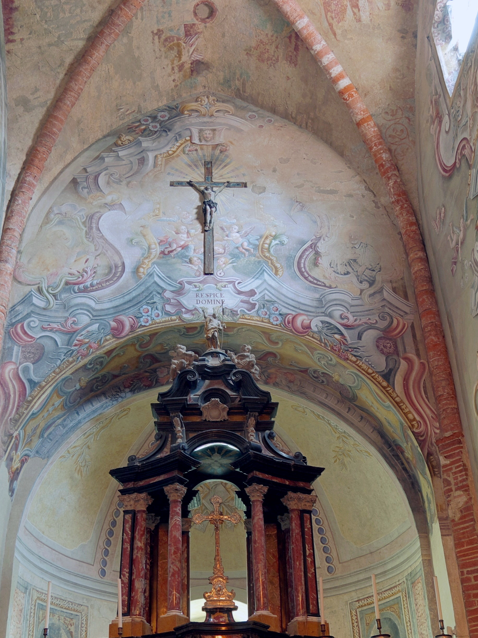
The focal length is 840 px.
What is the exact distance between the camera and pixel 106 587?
40.1 ft

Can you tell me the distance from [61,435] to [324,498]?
4.29 m

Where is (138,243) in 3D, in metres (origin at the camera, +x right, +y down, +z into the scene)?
(-1.34, -1.00, 11.26)

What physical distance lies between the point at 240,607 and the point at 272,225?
5.66 metres

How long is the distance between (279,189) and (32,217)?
334 centimetres

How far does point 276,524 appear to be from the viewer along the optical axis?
365 inches

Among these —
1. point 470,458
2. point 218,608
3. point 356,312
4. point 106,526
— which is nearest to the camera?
point 218,608

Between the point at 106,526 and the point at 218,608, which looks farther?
the point at 106,526

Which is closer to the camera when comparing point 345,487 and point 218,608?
point 218,608

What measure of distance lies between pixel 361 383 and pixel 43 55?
5.96 meters

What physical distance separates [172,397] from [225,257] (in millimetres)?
2361

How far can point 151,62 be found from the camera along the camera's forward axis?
38.8 ft

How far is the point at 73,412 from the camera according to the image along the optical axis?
11.1 metres

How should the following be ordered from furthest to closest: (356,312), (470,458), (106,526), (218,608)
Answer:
(106,526)
(356,312)
(470,458)
(218,608)

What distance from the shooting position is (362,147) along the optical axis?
1158 centimetres

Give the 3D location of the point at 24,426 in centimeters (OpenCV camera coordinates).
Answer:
(-259, 130, 998)

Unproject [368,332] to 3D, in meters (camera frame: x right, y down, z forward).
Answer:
(1.63, 0.18, 10.60)

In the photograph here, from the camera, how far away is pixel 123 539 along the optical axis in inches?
347

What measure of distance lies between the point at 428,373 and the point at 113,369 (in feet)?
13.5

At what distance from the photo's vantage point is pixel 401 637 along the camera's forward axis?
10876 millimetres

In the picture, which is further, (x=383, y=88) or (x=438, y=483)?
(x=383, y=88)

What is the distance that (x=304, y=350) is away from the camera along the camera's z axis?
1090cm

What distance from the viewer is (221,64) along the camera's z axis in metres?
12.1
